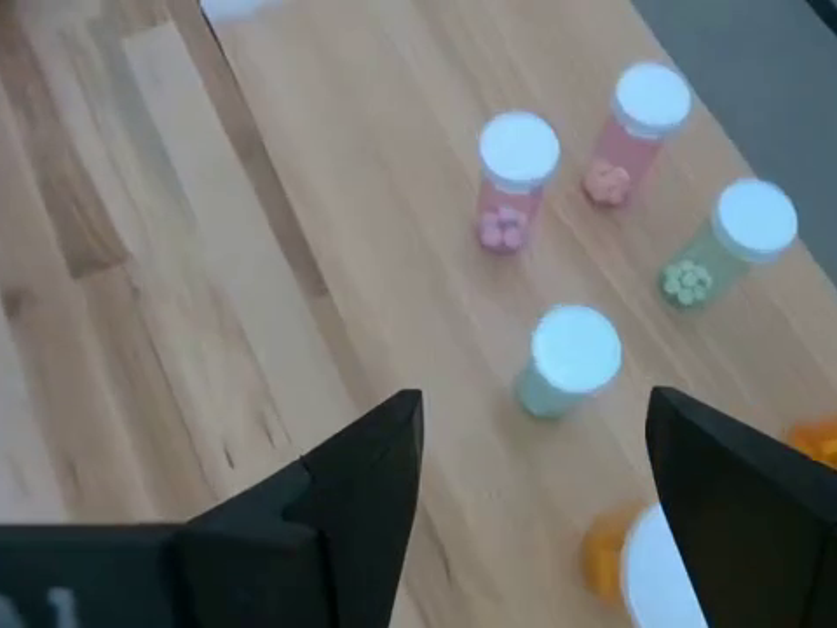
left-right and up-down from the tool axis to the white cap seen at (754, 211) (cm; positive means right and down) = 7.6, -2.3
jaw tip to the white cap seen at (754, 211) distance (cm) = 11.9
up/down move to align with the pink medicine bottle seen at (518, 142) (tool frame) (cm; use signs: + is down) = -4.4
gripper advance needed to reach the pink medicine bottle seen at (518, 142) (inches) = 3.9
